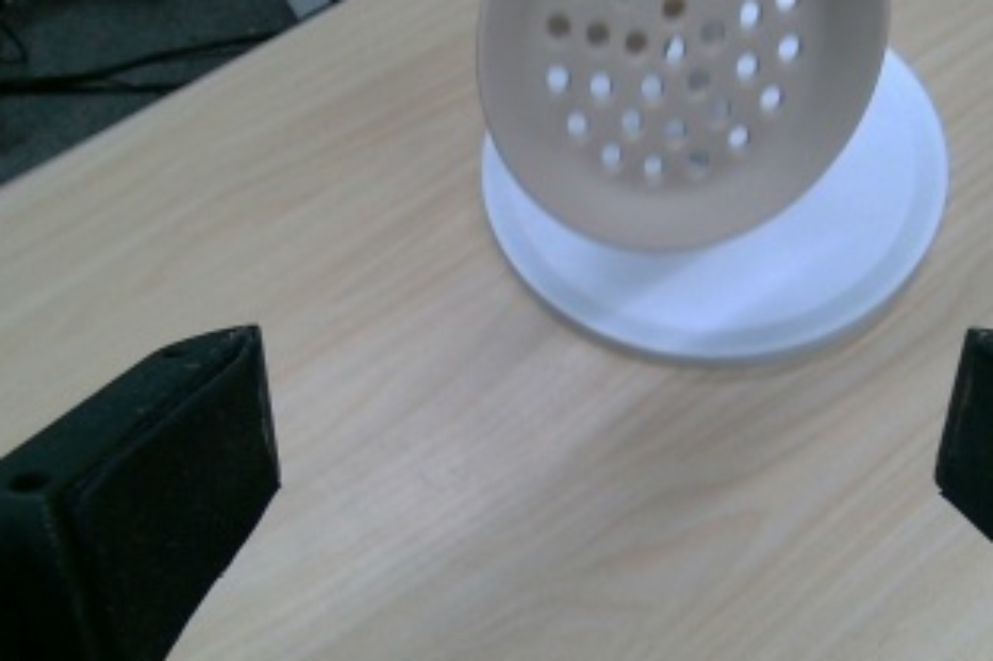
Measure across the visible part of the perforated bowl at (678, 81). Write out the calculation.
True size ≈ 10.4 cm
Edge pixels: (483, 108), (863, 108)
Size in the image = 863 - 483 = 380 px
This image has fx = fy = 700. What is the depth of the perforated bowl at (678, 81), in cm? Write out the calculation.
Depth = focal length · true size / size in the image = 700 · 10.4 / 380 = 19.2 cm
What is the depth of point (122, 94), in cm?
130.7
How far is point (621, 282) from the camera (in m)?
0.30
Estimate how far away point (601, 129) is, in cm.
19.4
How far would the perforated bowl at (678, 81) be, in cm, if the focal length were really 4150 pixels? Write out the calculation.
Depth = focal length · true size / size in the image = 4150 · 10.4 / 380 = 113.6 cm
